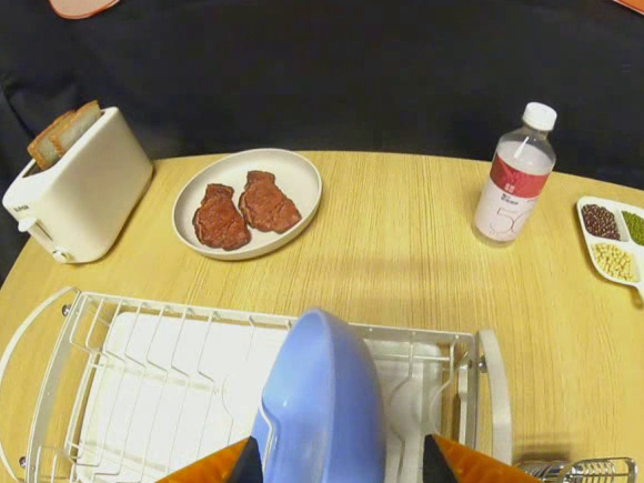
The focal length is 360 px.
[request] Where along the depth axis is the beige plate at (195, 224), counting from the camera, in centimeters? Roughly is fine. Digits only.
[reply] 43
[request] Distance from the white toaster at (80, 182) to the beige plate at (195, 224), in centimeters? Roughly is fine. Digits only.
[reply] 16
[request] The surface at (509, 151) is it farther from camera than the white toaster at (80, 182)? (Y/N)
[reply] N
[request] Which of the plastic bottle at (514, 175) or the surface at (330, 123) is the shorter distance from the camera?
[reply] plastic bottle at (514, 175)
[request] Who's farther from the camera here, the surface at (465, 89) or the surface at (555, 283)?
[reply] surface at (465, 89)
